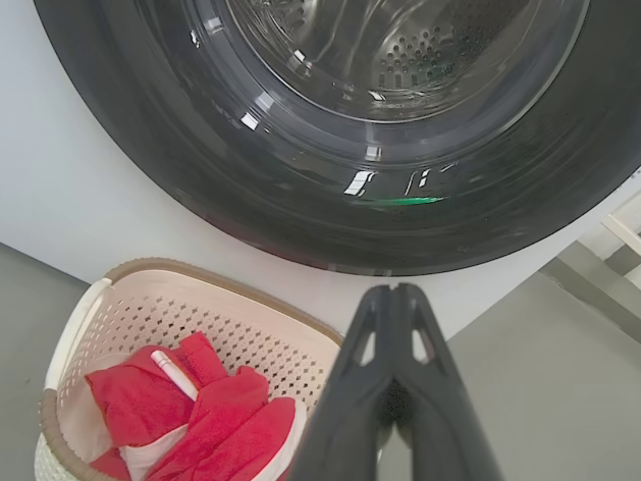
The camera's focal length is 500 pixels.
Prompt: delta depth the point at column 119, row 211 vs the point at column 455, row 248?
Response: 0.077 m behind.

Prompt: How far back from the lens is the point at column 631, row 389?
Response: Roughly 1.230 m from the viewpoint.

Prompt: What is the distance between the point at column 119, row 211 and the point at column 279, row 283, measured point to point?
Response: Around 0.171 m, point to point.

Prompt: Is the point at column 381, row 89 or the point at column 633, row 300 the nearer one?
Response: That would be the point at column 381, row 89.

